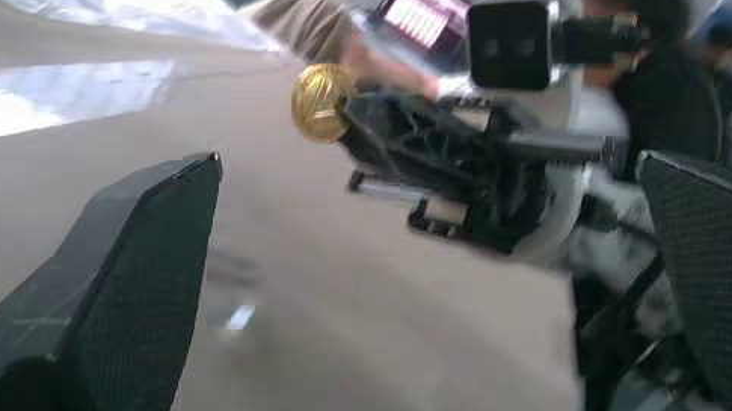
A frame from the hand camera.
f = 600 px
The overall length of the gold coin near <323, 86> works out to 2.6 centimetres.
Edge to edge, the gold coin near <323, 86> spans 1.7 centimetres.
The distance from the camera to the gold coin near <323, 86> is 19.3 centimetres.
